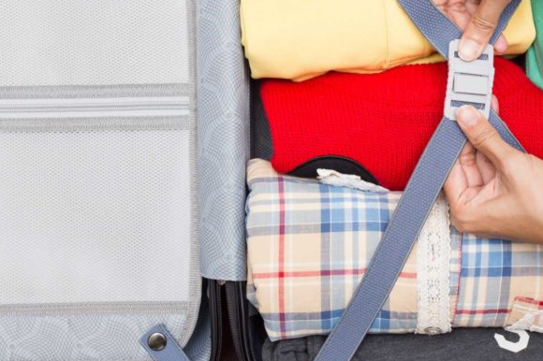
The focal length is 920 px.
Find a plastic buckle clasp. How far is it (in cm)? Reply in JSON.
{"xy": [470, 81], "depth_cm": 65.6}
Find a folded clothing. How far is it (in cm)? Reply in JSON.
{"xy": [430, 283], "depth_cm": 65.7}
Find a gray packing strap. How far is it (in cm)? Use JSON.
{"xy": [438, 142], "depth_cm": 65.5}
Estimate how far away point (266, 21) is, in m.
0.651
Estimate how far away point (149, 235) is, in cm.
68.4
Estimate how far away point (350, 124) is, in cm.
66.5
